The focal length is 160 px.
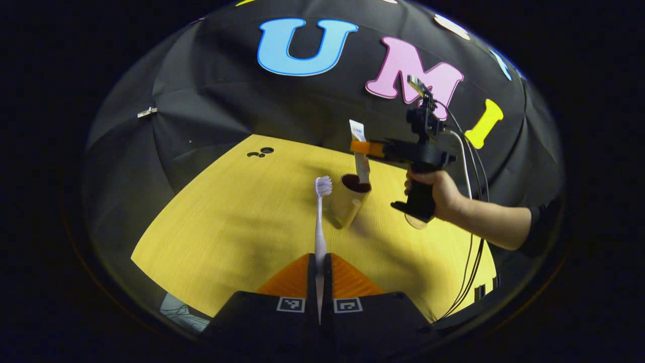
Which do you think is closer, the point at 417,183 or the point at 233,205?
the point at 417,183

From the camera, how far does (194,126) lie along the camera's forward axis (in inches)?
19.00

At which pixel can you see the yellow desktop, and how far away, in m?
(227,217), 0.305 m

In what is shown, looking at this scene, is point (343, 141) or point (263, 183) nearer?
point (263, 183)

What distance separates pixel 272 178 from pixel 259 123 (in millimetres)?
320

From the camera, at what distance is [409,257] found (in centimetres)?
30.9

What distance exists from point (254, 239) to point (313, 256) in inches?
8.01

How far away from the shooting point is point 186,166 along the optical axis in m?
0.526

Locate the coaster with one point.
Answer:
(415, 222)

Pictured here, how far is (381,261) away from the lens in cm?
29.3

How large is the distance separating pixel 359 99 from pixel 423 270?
620 mm

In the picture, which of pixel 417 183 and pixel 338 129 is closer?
pixel 417 183

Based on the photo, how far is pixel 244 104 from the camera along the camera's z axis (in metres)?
0.508

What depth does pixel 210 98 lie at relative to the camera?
44.5 centimetres

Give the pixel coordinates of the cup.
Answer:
(350, 201)

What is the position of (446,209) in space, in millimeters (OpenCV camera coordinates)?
(183, 42, 183)

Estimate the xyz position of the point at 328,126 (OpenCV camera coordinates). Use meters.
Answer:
(0.028, -0.250, 0.584)

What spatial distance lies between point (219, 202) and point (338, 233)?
293 mm

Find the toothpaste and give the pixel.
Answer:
(360, 156)

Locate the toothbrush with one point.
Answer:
[319, 227]

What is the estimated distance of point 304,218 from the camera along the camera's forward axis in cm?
35.8

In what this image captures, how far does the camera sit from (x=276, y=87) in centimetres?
46.8
